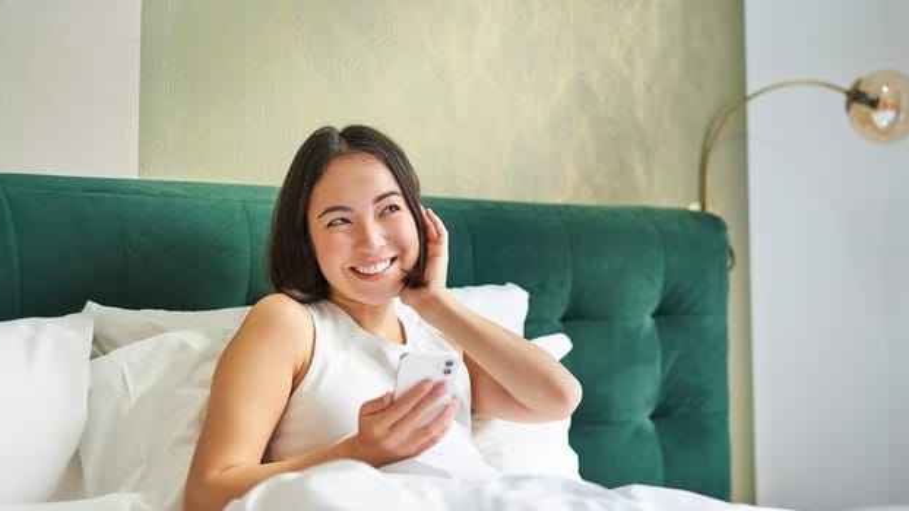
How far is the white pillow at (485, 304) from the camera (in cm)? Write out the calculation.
Edges: (450, 288), (525, 327)
Actual size ≈ 14.5 cm
Apparent size = √((525 - 450)² + (327 - 288)²) = 85 px
Focal length ≈ 1150 px
Depth = focal length × actual size / apparent size = 1150 × 14.5 / 85 = 196.2 cm
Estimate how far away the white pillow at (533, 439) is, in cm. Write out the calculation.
Edges: (538, 337), (537, 475)
Actual size ≈ 21.1 cm
Apparent size = √((538 - 537)² + (475 - 337)²) = 138 px
Depth = focal length × actual size / apparent size = 1150 × 21.1 / 138 = 175.8 cm
